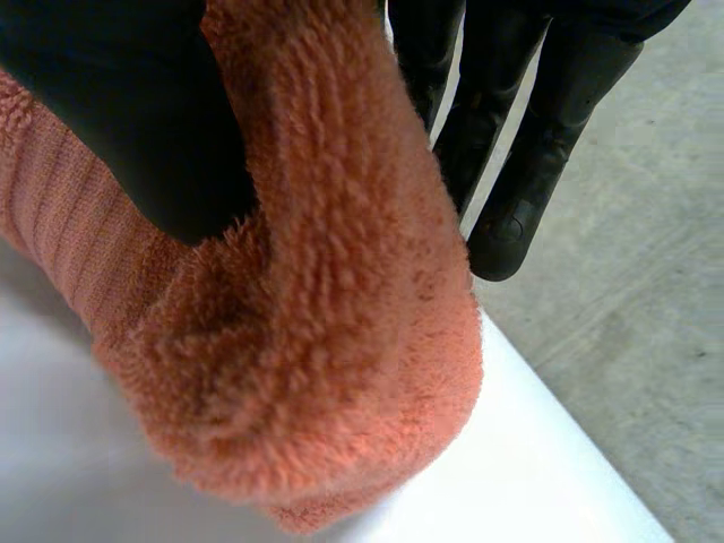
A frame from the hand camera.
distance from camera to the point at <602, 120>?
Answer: 59.5cm.
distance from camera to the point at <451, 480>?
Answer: 22.6cm.
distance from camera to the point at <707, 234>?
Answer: 49.7cm.
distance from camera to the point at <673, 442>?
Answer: 47.4cm.
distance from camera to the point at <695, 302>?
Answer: 49.0cm.
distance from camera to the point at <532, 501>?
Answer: 27.3cm.
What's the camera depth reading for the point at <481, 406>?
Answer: Estimated at 33.2cm.
